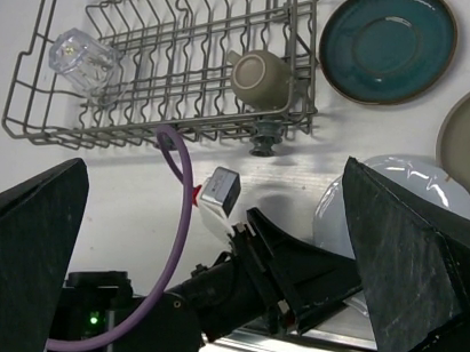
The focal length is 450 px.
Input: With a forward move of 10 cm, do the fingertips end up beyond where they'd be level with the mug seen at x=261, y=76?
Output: No.
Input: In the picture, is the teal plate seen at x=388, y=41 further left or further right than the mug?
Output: right
